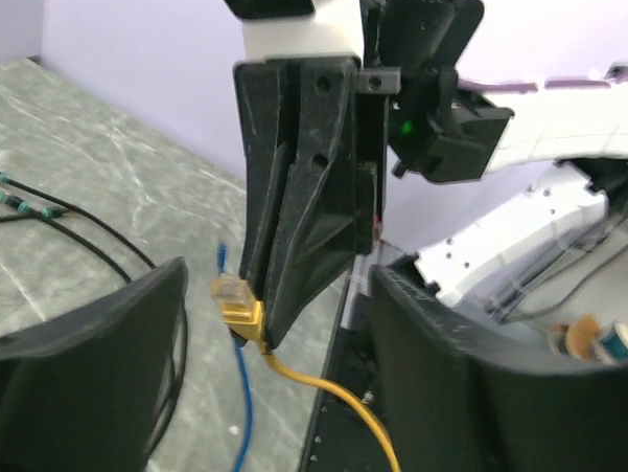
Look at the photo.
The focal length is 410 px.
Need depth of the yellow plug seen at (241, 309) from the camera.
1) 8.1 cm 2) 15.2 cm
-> 2
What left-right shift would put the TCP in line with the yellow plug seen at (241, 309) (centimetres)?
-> left 1.3 cm
